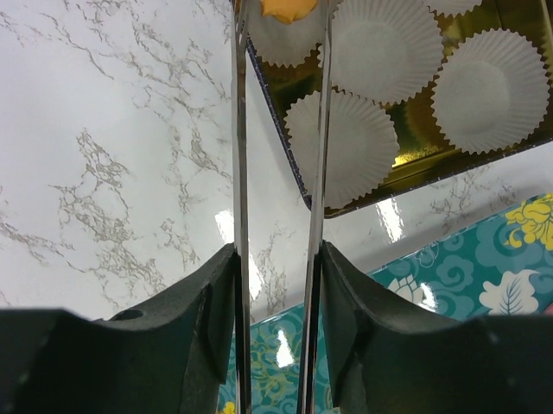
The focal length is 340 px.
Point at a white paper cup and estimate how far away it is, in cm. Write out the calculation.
Location: (490, 97)
Endpoints: (474, 35), (505, 148)
Apparent size = sqrt((505 - 474)^2 + (148 - 35)^2) = 117 px
Physical size ≈ 7.4 cm
Depth = focal length * physical size / apparent size = 340 * 7.4 / 117 = 21.5 cm
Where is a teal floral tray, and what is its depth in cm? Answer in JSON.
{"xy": [492, 267], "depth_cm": 26.1}
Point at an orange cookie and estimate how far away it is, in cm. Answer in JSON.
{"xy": [292, 12], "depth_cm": 20.6}
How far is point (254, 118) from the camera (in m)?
0.257
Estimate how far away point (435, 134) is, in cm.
22.2
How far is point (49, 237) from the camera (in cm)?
28.1
